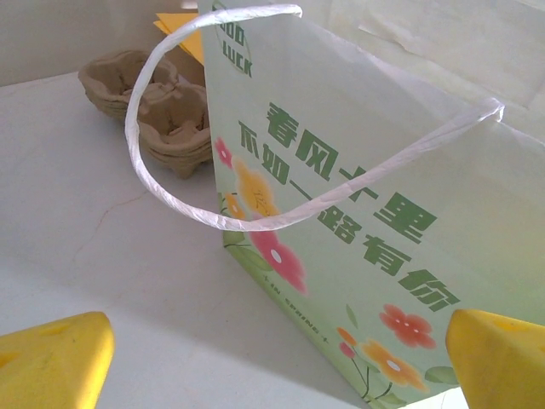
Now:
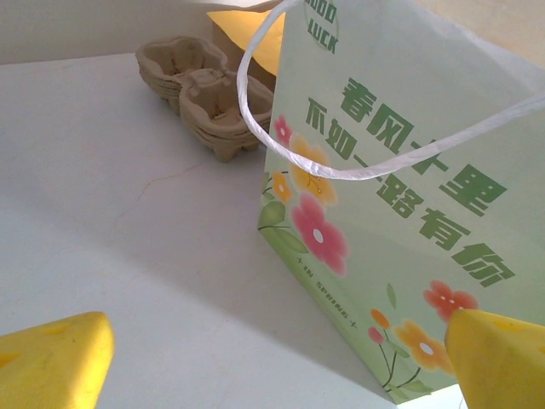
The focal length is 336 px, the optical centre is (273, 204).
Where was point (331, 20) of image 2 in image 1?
[241, 43]
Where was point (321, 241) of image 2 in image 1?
[280, 261]
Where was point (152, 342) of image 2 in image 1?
[120, 384]
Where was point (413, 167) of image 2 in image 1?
[347, 197]
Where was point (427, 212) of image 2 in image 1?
[367, 238]
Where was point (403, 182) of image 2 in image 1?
[339, 209]
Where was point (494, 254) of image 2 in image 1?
[437, 280]
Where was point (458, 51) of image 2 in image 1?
[364, 76]
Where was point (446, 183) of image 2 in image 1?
[379, 211]
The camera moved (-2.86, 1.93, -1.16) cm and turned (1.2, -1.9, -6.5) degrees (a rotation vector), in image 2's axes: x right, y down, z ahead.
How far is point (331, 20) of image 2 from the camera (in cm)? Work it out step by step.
Same point in image 1: (241, 43)
Lens distortion: small
Corrected for the turn = (241, 43) rotated by (-1.2, 1.9, 6.5) degrees = (270, 50)
Parallax in x = 270 - 331 = -61 px
Pixels from centre = 270 - 273 = -3 px
Depth = (focal length · move right - pixels from centre · move ahead) / parallax = (336 · (-2.86) - (-3) · (-1.16)) / (-61) = (-960.96 - 3.48) / (-61) = -964.44 / (-61) = 15.8 cm
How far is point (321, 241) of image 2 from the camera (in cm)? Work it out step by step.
Same point in image 1: (280, 261)
Lens distortion: small
Corrected for the turn = (280, 261) rotated by (-1.2, 1.9, 6.5) degrees = (284, 269)
Parallax in x = 284 - 321 = -37 px
Pixels from centre = 284 - 273 = 11 px
Depth = (focal length · move right - pixels from centre · move ahead) / parallax = (336 · (-2.86) - 11 · (-1.16)) / (-37) = (-960.96 - (-12.76)) / (-37) = -948.2 / (-37) = 25.6 cm
